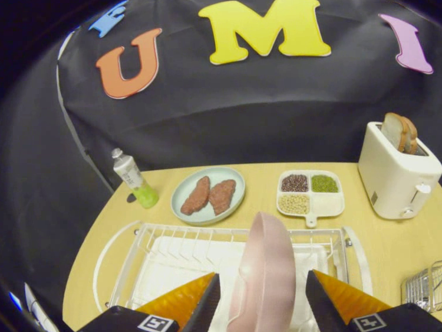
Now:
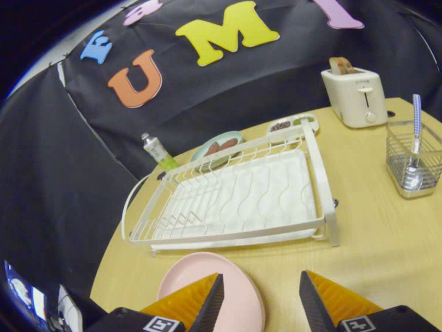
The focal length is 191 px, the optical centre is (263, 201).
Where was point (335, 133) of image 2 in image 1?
[357, 213]
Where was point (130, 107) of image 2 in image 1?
[112, 97]
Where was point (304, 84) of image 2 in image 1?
[334, 124]
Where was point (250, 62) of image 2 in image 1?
[278, 76]
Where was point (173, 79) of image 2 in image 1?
[171, 72]
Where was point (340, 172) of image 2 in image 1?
[356, 284]
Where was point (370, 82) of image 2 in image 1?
[432, 178]
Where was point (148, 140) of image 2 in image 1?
[122, 160]
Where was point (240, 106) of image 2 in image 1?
[245, 129]
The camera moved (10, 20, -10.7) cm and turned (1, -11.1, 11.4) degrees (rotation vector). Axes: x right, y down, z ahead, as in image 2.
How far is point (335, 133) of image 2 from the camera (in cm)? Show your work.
Same point in image 1: (357, 213)
Lens distortion: too large to triangulate
Depth by eye ≈ 45.9 cm
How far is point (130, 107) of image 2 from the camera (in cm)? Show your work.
Same point in image 1: (112, 97)
Lens distortion: too large to triangulate
Depth by eye ≈ 64.8 cm
